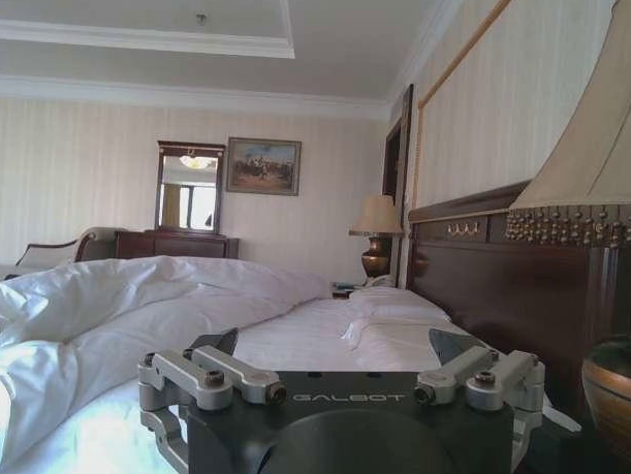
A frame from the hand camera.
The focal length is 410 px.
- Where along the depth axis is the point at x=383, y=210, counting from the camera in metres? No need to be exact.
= 3.0
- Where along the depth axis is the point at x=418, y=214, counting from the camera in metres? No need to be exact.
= 2.4
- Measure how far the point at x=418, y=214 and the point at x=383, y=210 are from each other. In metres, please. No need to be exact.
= 0.6
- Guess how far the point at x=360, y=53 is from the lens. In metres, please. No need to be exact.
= 3.3
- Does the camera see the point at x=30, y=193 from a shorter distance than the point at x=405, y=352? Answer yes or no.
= no
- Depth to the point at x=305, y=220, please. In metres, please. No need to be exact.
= 4.4
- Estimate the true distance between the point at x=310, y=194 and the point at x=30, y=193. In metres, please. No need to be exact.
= 3.1
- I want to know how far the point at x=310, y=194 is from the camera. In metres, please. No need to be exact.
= 4.4
